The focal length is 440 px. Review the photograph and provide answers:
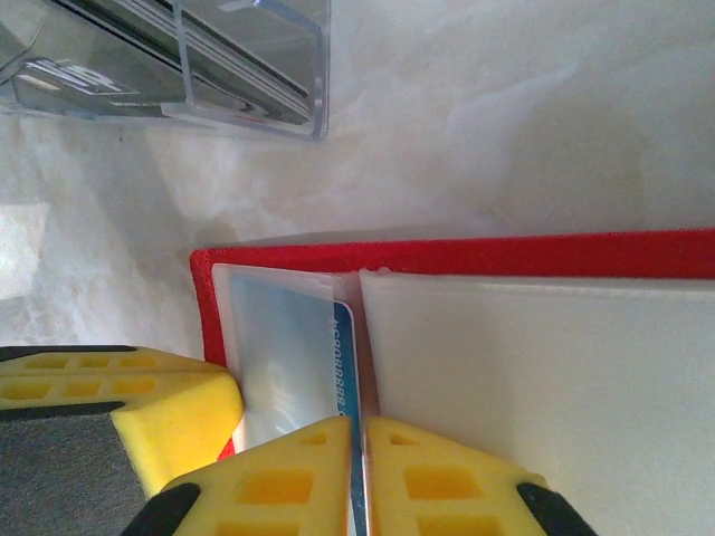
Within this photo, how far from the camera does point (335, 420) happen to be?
86mm

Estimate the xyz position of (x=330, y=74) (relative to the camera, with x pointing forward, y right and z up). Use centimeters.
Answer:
(8.9, -0.6, 4.1)

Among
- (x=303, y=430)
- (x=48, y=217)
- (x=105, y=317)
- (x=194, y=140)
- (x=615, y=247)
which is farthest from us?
(x=48, y=217)

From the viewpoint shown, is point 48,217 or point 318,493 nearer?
point 318,493

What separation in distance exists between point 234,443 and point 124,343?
91mm

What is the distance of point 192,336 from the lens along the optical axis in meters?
0.157

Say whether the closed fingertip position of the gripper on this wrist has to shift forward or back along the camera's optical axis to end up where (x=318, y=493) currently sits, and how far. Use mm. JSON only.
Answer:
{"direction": "back", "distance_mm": 31}

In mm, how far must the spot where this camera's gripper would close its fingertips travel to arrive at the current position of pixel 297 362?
28

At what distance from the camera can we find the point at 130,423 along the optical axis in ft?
0.327

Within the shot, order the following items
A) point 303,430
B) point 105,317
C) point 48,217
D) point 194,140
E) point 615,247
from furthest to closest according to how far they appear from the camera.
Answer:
point 48,217 → point 105,317 → point 194,140 → point 303,430 → point 615,247

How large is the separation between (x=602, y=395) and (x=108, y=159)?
18.1 cm

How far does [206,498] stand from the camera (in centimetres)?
6.0

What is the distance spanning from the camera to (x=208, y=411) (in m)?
0.121

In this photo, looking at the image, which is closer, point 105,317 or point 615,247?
point 615,247

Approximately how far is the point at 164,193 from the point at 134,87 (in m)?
0.056

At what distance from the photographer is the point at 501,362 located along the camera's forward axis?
72 millimetres

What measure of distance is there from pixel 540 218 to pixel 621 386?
0.089 ft

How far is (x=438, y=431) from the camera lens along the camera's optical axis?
84 millimetres

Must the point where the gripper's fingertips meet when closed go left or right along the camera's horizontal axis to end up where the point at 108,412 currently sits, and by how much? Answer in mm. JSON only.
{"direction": "left", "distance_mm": 57}

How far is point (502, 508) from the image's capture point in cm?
5.8

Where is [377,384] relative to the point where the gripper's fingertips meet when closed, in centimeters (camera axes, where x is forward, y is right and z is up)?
(0.4, 0.4, 1.1)

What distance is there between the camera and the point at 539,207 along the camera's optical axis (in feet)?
0.225

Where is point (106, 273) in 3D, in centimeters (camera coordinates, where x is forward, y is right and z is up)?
(20.0, -11.5, 0.0)

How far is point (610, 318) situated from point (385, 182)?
0.152 ft

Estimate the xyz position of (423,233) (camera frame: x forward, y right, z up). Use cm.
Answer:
(8.4, 1.3, 0.7)

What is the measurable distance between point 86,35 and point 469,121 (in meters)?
0.065

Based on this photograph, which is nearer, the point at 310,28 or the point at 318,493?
the point at 318,493
